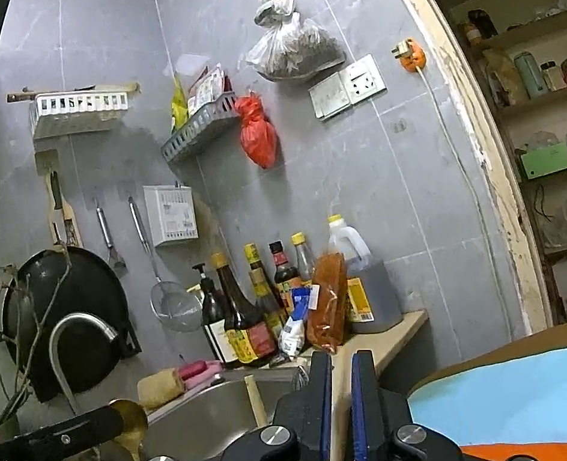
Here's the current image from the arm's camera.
Query: Please report the distance between the lens and pixel 382,433.
Result: 7.3 cm or so.
Query: Please report the distance between the lens and pixel 536,369.
Result: Pixel 536,369 sits about 29.8 cm away.
Query: What's the z-distance of pixel 157,73 from the camera?
Result: The depth is 109.4 cm.
Query: Which is at a greater distance from the camera, pixel 208,30 or pixel 116,409?
Result: That's pixel 208,30.
Query: Please verify whether the lens is less than 140 cm from pixel 476,118. True or false?
Result: true
Query: What's the distance between pixel 208,30 and pixel 382,433?
Result: roughly 116.2 cm
Query: Need depth of pixel 130,81 from the camera.
Result: Somewhere near 101.3 cm.
